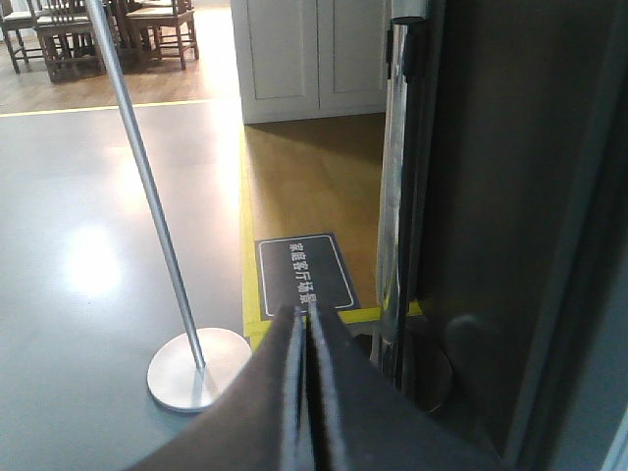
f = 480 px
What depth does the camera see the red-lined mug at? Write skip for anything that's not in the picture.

skip

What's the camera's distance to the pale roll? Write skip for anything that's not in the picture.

skip

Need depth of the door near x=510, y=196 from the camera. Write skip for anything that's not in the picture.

0.823 m

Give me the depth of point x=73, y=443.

1.157 m

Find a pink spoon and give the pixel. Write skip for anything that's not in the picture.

skip

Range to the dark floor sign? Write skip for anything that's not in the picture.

1.665 m

